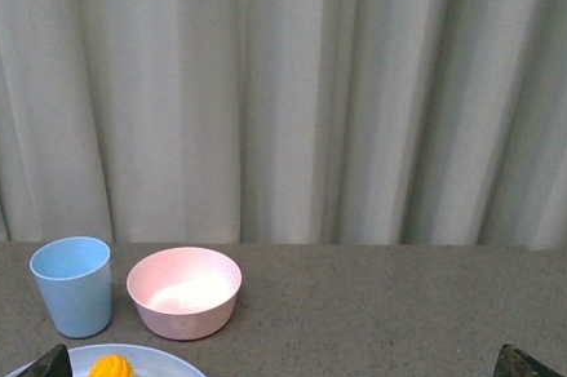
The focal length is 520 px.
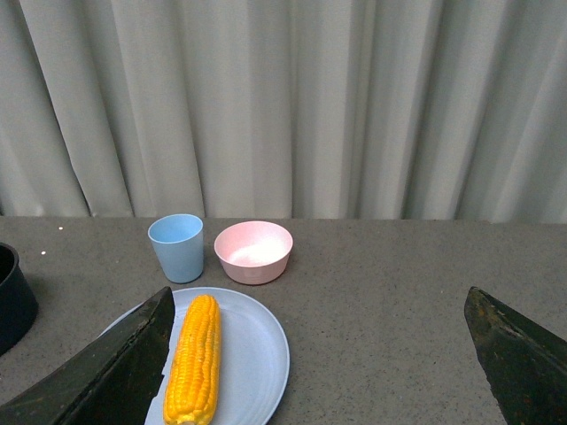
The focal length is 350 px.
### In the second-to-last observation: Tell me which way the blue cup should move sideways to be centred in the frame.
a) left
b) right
b)

